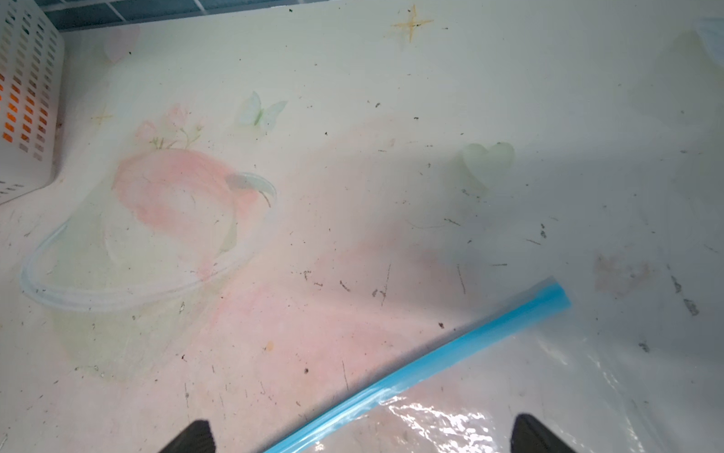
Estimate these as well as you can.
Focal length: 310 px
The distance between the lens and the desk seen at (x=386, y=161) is 24cm.
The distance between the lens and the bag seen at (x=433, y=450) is 17cm.
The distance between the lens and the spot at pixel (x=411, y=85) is 26cm.
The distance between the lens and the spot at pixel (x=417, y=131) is 24cm.
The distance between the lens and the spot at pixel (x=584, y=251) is 19cm.
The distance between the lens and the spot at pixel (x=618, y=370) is 16cm.
